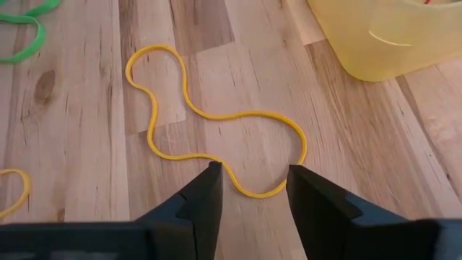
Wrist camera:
<question>what's the in-plane offset to the shallow translucent yellow plastic bin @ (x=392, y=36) from the tool tip's line
[mm]</question>
<answer>Right: 54 millimetres; up: 59 millimetres.</answer>
<question>How much more must the gripper move forward for its fingers to be level with the shallow translucent yellow plastic bin in mm?</question>
<answer>9 millimetres.</answer>
